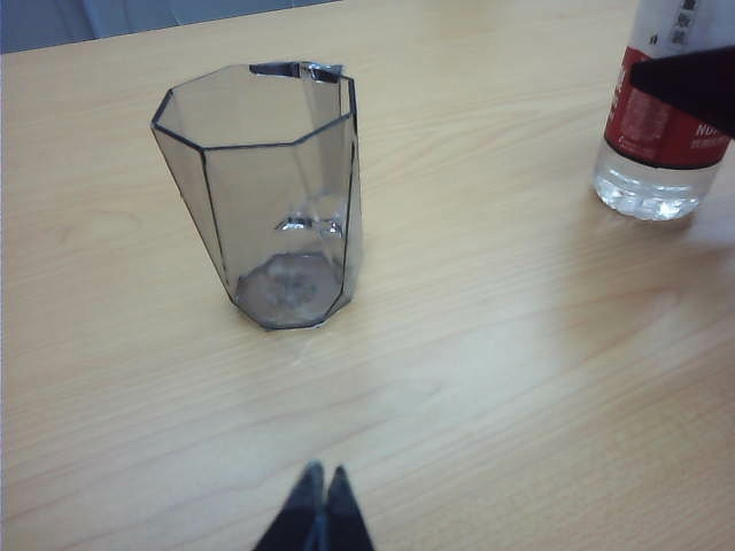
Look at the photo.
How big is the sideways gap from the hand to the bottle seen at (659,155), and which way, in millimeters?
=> 157mm to the right
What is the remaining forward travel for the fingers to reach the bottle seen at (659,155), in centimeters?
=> 21.2cm
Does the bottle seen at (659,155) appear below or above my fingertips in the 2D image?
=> above
